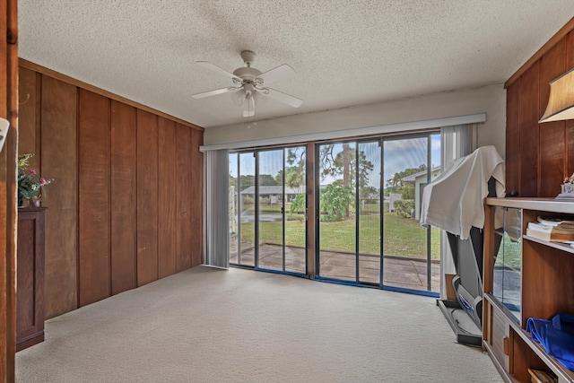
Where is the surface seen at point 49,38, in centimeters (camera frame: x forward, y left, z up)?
(213, 193, 125)

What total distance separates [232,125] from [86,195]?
2.45 meters

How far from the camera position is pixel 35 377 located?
1.88 metres

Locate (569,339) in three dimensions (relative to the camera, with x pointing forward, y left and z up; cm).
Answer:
(145, -156, -82)

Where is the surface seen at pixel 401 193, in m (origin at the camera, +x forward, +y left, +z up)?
(3.57, -1.56, -0.02)

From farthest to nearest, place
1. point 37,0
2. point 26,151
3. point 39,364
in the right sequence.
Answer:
point 26,151 → point 39,364 → point 37,0

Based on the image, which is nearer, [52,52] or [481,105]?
[52,52]

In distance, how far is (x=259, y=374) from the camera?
193 cm

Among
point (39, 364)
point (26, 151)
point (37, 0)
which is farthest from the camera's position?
point (26, 151)

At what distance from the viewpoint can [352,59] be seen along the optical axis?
2457 mm

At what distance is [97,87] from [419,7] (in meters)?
3.40

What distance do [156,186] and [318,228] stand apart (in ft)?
8.47

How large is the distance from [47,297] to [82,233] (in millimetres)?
700

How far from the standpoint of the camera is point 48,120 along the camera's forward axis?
2719mm

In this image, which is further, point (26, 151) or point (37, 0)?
point (26, 151)

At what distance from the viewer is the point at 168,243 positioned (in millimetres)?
4199

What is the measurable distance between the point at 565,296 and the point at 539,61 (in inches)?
78.3

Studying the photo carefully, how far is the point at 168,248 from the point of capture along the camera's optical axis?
420cm

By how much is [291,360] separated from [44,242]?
8.13 feet

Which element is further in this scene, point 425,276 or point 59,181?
point 425,276

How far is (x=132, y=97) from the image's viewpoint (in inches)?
134

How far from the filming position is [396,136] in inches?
141

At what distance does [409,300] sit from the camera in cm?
325
